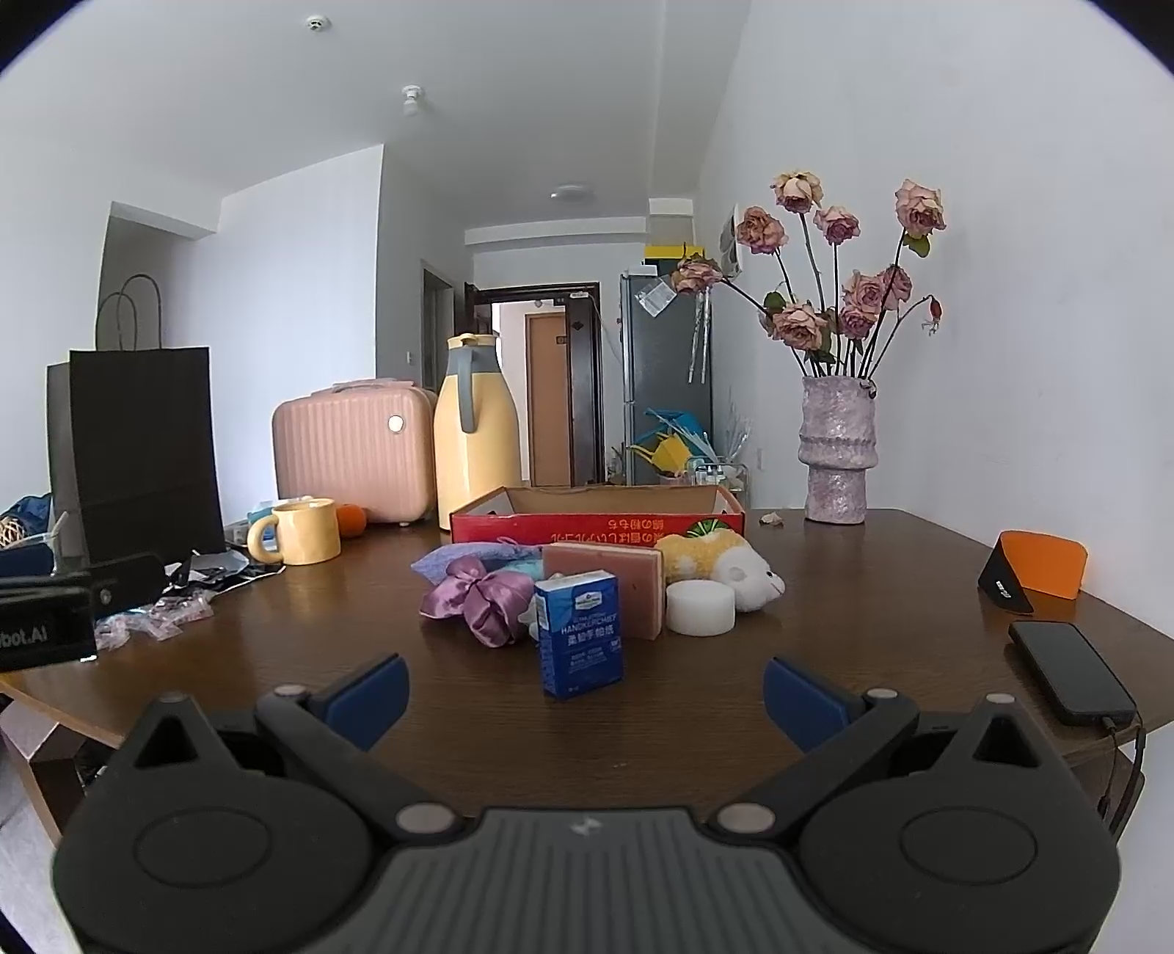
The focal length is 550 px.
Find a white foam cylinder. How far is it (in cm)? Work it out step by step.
Position in the image: (699, 607)
Endpoints: (666, 608), (734, 608)
Apparent size = 734 − 666 = 68 px
Actual size ≈ 5.8 cm
Depth = focal length × actual size ÷ apparent size = 550 × 5.8 ÷ 68 = 46.9 cm
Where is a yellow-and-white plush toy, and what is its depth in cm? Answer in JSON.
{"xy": [723, 566], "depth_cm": 49.6}
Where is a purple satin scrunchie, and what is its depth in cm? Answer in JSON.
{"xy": [481, 595], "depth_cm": 43.4}
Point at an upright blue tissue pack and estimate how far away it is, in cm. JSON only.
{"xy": [580, 635], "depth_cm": 35.0}
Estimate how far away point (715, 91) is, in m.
2.065
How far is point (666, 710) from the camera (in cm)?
32.9
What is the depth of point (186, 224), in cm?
247.9
